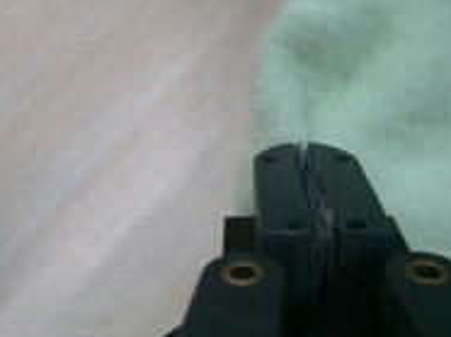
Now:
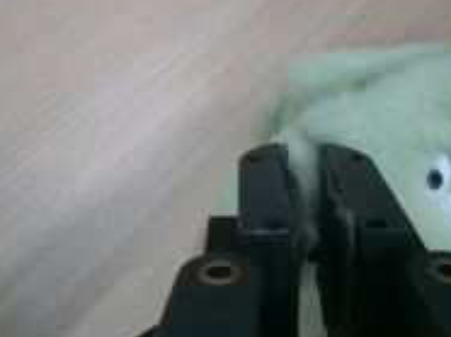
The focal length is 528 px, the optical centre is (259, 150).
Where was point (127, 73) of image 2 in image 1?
[26, 58]
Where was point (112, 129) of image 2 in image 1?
[7, 123]
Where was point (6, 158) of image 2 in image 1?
out of view
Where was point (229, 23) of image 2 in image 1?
out of view
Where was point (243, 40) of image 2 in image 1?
out of view
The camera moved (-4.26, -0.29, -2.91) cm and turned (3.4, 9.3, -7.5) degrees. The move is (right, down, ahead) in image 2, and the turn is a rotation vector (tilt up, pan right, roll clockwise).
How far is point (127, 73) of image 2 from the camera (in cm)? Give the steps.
In image 1: (26, 58)
Lens distortion: small
With the camera's turn undone = (26, 58) rotated by (-3.4, -9.3, 7.5) degrees = (-68, 46)
Disparity in x = -68 - 127 = -195 px
Pixels from centre = -68 - 259 = -327 px
Depth = (focal length * move right - pixels from centre * move ahead) / disparity = (528 * (-4.26) - (-327) * (-2.91)) / (-195) = (-2249.28 - 951.57) / (-195) = -3200.85 / (-195) = 16.4 cm
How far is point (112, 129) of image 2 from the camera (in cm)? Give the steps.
In image 1: (7, 123)
Lens distortion: small
With the camera's turn undone = (7, 123) rotated by (-3.4, -9.3, 7.5) degrees = (-102, 112)
Disparity in x = -102 - 112 = -214 px
Pixels from centre = -102 - 259 = -361 px
Depth = (focal length * move right - pixels from centre * move ahead) / disparity = (528 * (-4.26) - (-361) * (-2.91)) / (-214) = (-2249.28 - 1050.51) / (-214) = -3299.79 / (-214) = 15.4 cm
